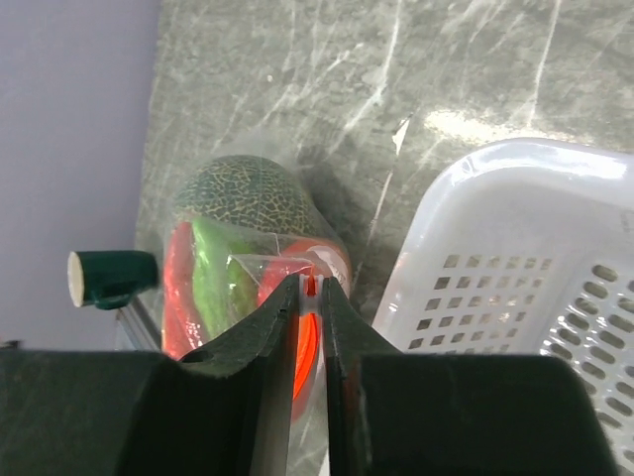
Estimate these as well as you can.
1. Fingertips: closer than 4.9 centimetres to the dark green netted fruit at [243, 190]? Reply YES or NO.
NO
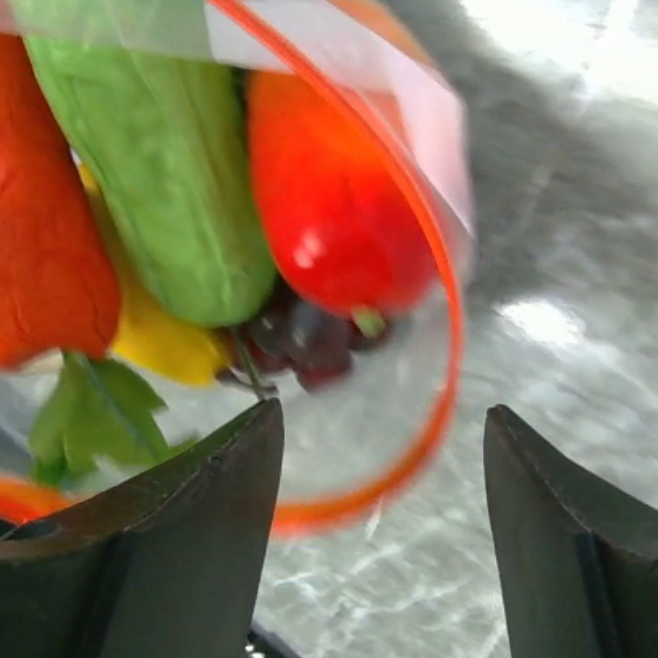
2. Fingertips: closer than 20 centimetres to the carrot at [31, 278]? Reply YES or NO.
YES
